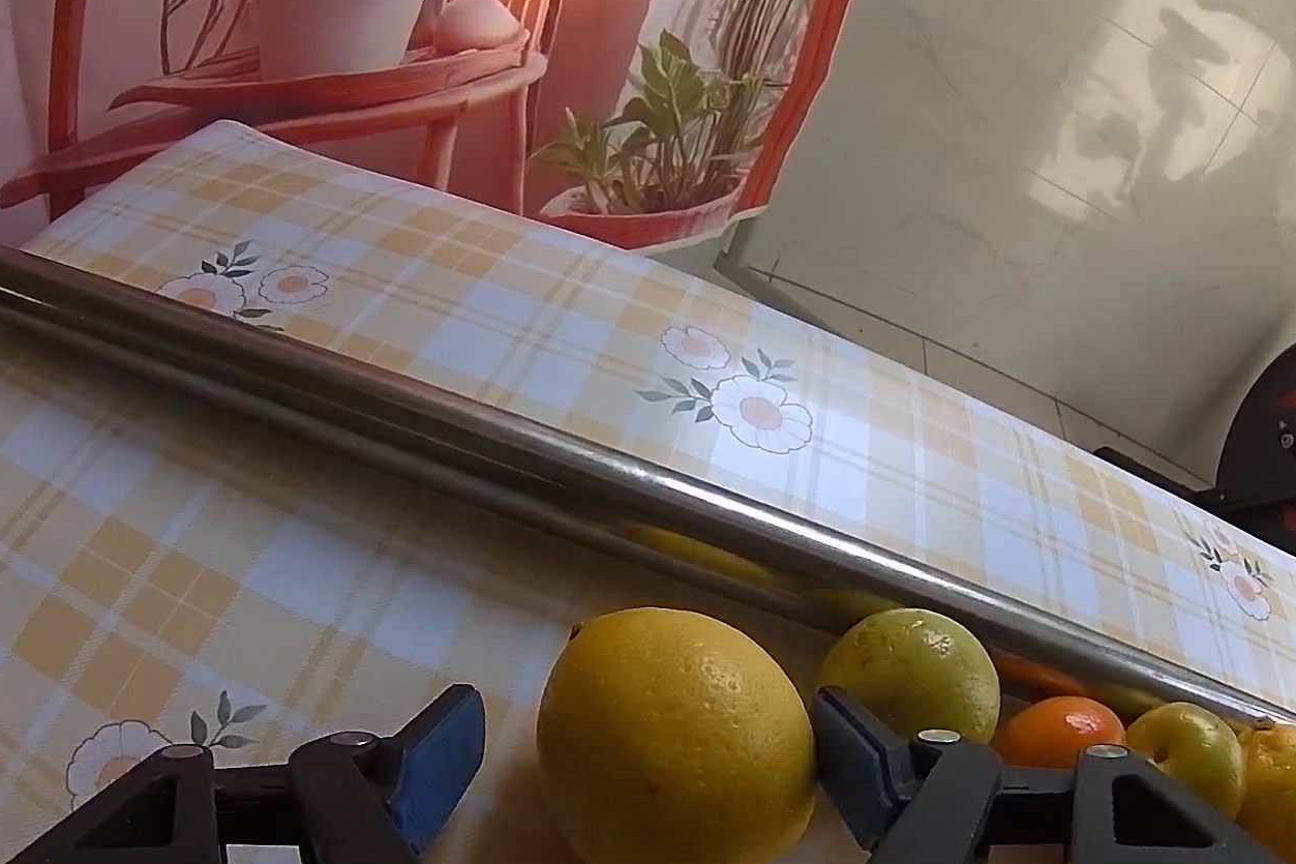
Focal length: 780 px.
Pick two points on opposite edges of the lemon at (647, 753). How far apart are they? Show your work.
Real span ~ 4.9 cm
Edge pixels: (538, 753), (814, 753)
Apparent span = 814 - 538 = 276 px
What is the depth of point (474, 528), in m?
0.209
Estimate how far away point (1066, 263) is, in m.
1.133
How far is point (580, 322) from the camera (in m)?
0.285
